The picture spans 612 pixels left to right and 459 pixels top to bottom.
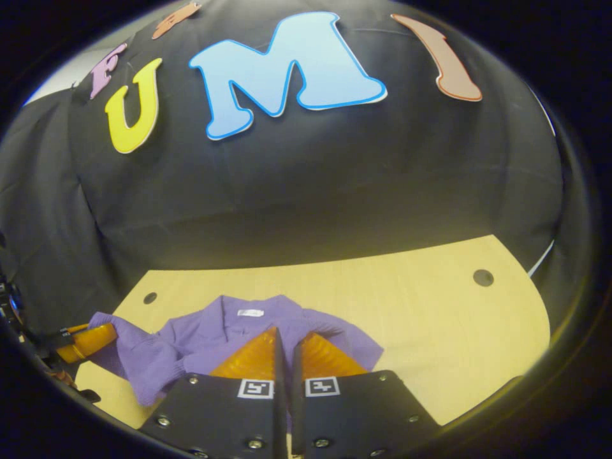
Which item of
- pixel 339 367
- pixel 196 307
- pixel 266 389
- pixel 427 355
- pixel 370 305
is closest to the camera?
pixel 266 389

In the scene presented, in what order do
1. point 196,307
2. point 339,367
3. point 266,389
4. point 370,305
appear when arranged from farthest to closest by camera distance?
1. point 196,307
2. point 370,305
3. point 339,367
4. point 266,389

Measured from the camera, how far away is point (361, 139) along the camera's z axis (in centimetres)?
30.9

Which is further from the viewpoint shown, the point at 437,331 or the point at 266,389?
the point at 437,331

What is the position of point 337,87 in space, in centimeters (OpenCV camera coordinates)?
(5.9, -26.3, 25.4)

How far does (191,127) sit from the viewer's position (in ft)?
1.099

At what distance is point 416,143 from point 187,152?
1.520 feet

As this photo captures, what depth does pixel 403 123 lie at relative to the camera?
27.8 centimetres

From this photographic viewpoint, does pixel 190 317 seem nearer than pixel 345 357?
No

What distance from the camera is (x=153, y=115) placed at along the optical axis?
0.317 m

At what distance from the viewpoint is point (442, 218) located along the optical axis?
380mm

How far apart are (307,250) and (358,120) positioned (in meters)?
0.325

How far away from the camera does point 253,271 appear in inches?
19.35

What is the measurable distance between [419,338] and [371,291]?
14.7 centimetres

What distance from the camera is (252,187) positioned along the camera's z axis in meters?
0.387

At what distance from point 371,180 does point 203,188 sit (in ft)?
1.152

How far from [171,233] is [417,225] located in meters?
0.630

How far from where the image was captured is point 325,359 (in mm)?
93

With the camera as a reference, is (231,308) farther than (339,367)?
Yes

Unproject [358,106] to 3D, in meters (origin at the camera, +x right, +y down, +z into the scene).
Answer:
(0.093, -0.231, 0.272)

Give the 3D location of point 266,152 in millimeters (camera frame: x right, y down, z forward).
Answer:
(-69, -162, 344)

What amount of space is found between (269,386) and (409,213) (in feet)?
1.344

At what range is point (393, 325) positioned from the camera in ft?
0.924
